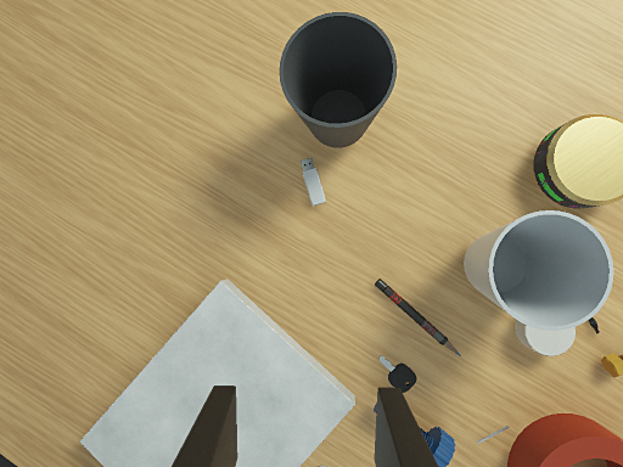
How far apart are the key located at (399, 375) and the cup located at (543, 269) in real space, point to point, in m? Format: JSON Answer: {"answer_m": 0.17}
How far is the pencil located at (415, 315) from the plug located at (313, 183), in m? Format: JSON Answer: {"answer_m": 0.17}
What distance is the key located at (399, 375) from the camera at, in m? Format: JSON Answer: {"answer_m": 0.40}
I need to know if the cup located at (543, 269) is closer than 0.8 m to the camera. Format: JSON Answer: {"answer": true}
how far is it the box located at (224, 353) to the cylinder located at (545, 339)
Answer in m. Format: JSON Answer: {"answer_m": 0.30}
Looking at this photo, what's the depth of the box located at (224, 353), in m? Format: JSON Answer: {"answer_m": 0.39}
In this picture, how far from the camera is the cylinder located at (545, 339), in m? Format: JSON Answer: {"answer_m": 0.37}
